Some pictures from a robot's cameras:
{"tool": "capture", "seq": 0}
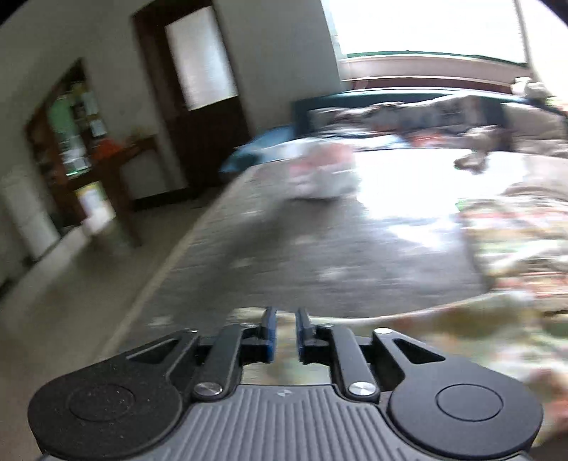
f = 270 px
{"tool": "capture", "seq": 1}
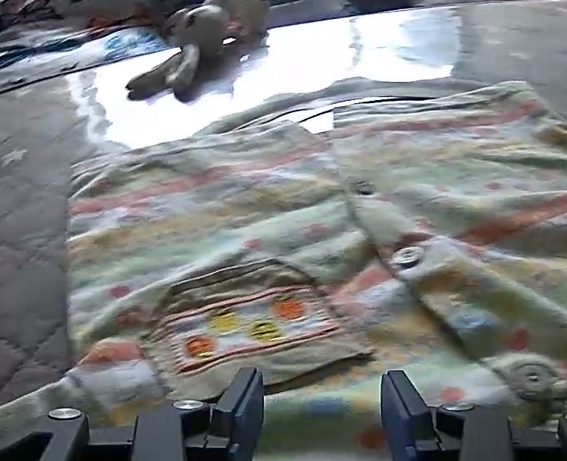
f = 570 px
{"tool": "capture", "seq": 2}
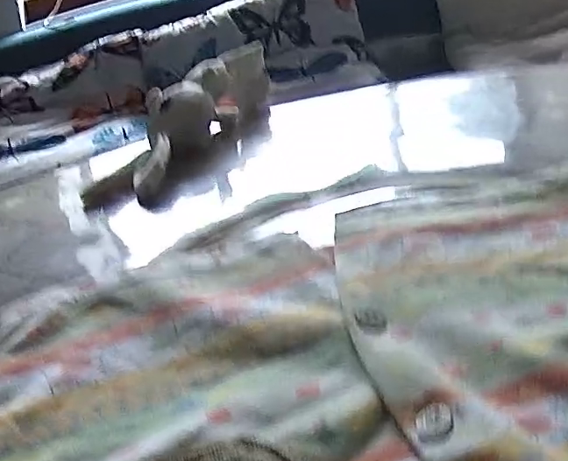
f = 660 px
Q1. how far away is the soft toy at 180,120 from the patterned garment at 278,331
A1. about 27 cm

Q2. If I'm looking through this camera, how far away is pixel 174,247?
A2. about 36 cm

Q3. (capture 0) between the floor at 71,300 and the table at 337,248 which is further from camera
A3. the floor

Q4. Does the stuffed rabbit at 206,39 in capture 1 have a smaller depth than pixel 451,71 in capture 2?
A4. yes

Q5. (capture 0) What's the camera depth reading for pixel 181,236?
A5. about 192 cm

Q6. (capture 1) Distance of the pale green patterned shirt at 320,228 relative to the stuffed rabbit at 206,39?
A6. about 30 cm

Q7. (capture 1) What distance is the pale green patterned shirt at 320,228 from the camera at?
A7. about 29 cm

